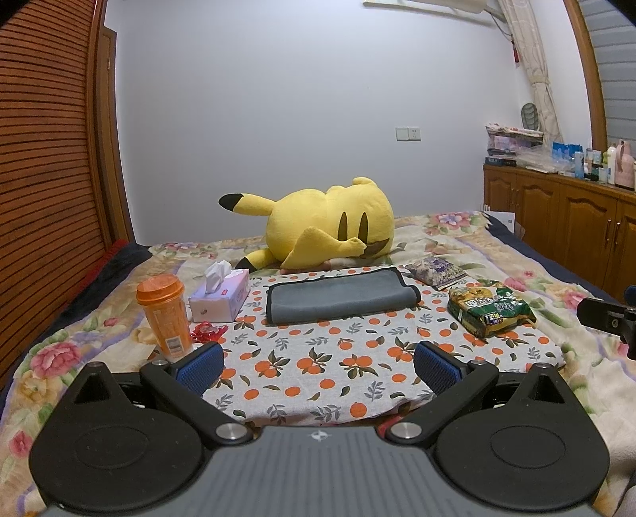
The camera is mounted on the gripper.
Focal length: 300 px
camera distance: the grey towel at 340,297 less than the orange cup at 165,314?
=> No
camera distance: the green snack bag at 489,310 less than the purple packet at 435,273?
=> Yes
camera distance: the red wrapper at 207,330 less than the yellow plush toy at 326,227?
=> Yes
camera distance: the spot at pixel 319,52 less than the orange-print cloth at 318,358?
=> No
